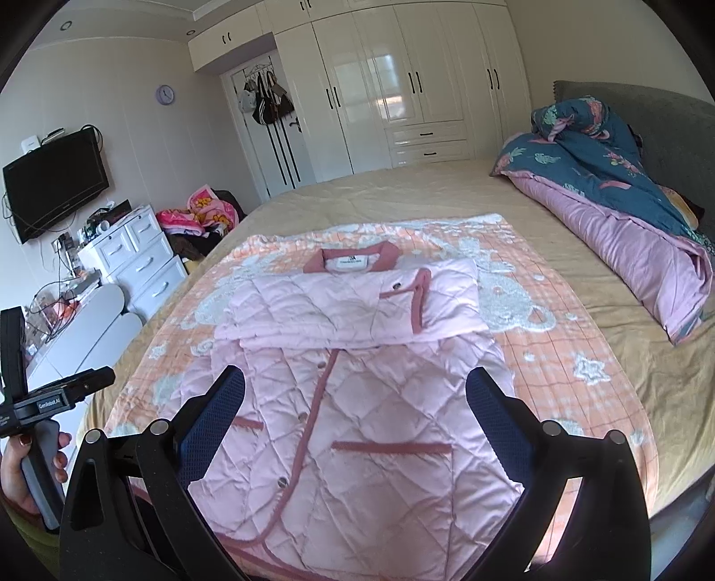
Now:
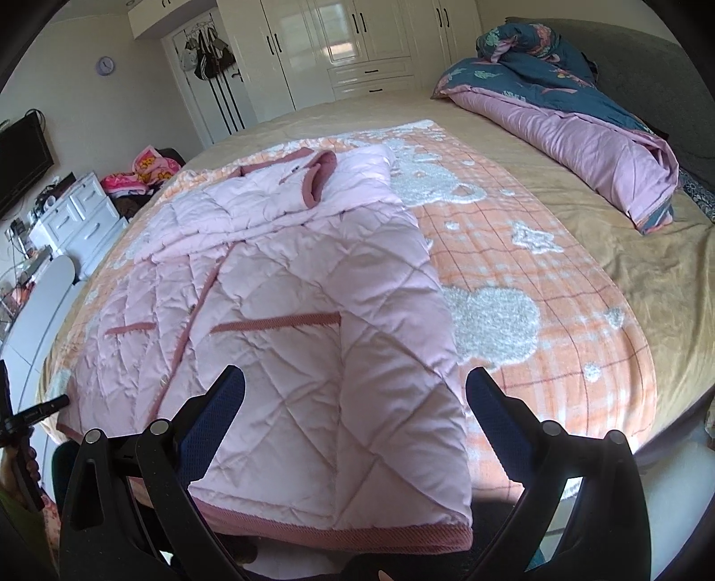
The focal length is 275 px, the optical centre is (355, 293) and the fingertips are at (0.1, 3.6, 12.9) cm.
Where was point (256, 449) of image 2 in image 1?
[388, 544]
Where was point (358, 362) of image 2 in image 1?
[466, 484]
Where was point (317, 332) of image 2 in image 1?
[435, 460]
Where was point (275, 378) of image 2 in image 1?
[404, 494]
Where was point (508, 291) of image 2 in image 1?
[567, 422]
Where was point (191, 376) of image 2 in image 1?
[318, 484]
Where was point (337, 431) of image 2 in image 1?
[451, 530]
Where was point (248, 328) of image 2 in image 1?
[373, 451]
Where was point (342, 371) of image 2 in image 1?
[454, 490]
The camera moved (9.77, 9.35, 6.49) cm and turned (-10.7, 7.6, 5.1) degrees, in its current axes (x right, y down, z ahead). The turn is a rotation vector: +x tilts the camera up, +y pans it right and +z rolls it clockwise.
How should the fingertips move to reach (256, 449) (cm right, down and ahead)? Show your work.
In image 1: (388, 544)
Lens distortion: too large to triangulate
Depth ≈ 16.4 cm
Right of the camera ≈ -7.1 cm
Down from the camera ≈ 11.2 cm
From the fingertips = (right, down, depth) − fingertips = (-7.1, 11.2, 16.4) − (0.1, 3.6, 12.9) = (-7.2, 7.6, 3.5) cm
If I closed now, would that point be between the fingertips? no
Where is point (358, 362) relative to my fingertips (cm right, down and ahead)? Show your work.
In image 1: (466, 484)
Lens distortion: too large to triangulate
Depth ≈ 19.7 cm
Right of the camera ≈ 0.2 cm
Down from the camera ≈ 5.1 cm
From the fingertips = (right, down, depth) − fingertips = (0.2, 5.1, 19.7) − (0.1, 3.6, 12.9) = (0.1, 1.5, 6.8) cm
If I closed now, would that point be between the fingertips? no
